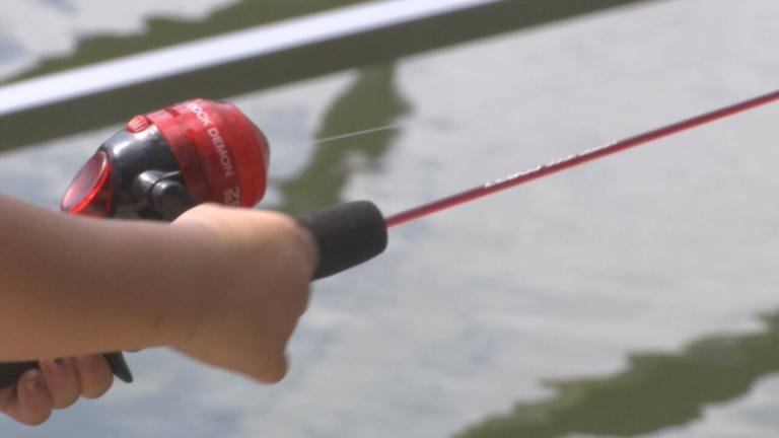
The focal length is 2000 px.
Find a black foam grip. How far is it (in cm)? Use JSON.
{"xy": [346, 235], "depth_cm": 82.7}
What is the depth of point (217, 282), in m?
0.771
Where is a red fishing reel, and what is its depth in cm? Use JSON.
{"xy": [174, 164], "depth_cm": 96.0}
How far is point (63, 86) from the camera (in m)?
1.422
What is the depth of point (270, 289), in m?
0.784
